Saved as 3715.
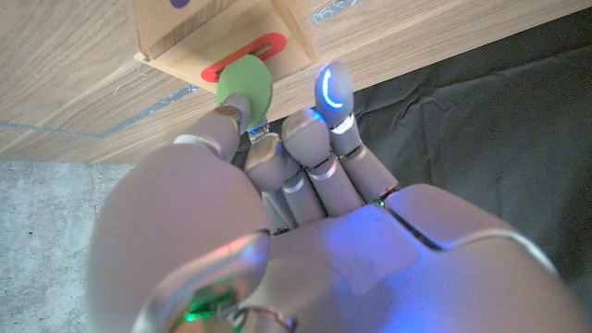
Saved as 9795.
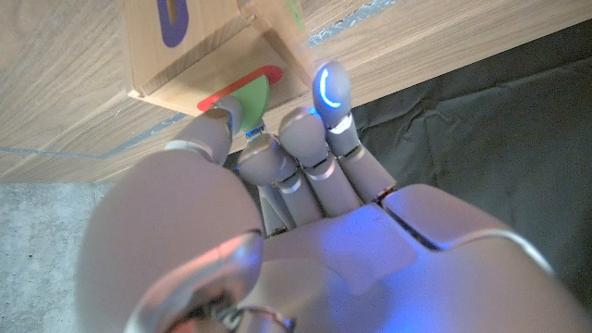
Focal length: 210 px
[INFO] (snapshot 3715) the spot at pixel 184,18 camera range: 103 millimeters
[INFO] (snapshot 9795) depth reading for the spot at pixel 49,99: 233 millimeters
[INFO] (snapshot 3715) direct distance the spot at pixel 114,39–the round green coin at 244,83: 191 millimeters
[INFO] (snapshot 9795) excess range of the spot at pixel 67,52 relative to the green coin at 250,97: 64 millimeters
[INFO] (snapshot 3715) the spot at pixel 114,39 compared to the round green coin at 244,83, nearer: the round green coin at 244,83
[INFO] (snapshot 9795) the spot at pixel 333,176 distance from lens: 92 millimeters
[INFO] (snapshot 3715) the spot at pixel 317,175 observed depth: 93 millimeters
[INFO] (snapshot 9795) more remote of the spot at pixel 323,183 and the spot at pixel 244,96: the spot at pixel 244,96
